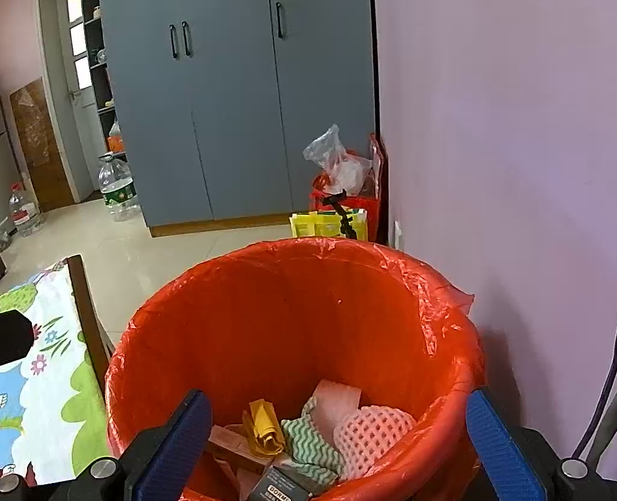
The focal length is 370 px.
The grey wardrobe at (241, 81) — depth? Reply in plain English.
The grey wardrobe at (241, 81) is at a depth of 1.46 metres.
Pixel (176, 93) — depth? Reply in plain English.
Pixel (176, 93) is at a depth of 1.49 metres.
The green zigzag cloth at (310, 443) — depth? Reply in plain English.
The green zigzag cloth at (310, 443) is at a depth of 0.30 metres.
The small black box at (280, 489) — depth? Reply in plain English.
The small black box at (280, 489) is at a depth of 0.22 metres.
Pixel (399, 464) — depth? Reply in plain English.
Pixel (399, 464) is at a depth of 0.15 metres.
The yellow wrapper at (263, 428) — depth? Reply in plain English.
The yellow wrapper at (263, 428) is at a depth of 0.30 metres.
How far is the green zigzag cloth at (310, 443) to pixel (275, 84)? Reply in plain English.
Going straight from the green zigzag cloth at (310, 443) to pixel (275, 84) covers 1.46 metres.
